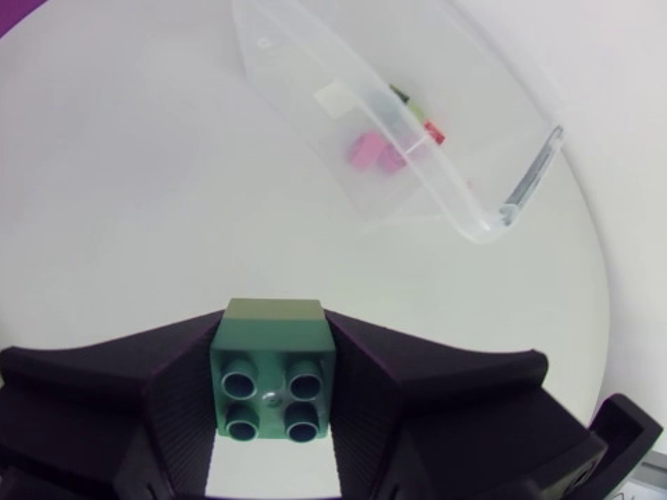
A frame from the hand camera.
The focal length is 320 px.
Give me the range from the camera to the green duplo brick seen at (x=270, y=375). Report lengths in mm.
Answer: ~79 mm
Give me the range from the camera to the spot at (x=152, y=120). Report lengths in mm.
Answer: ~277 mm
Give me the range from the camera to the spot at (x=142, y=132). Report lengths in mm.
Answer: ~273 mm
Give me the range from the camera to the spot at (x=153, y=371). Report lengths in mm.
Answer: ~42 mm
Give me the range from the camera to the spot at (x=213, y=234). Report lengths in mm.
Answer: ~287 mm
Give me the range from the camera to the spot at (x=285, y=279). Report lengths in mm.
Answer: ~302 mm
